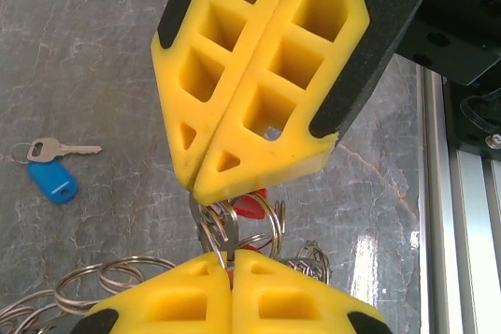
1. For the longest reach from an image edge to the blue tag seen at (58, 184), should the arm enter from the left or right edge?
right
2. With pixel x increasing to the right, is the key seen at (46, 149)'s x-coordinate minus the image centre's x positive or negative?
negative
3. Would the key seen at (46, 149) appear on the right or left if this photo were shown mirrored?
right
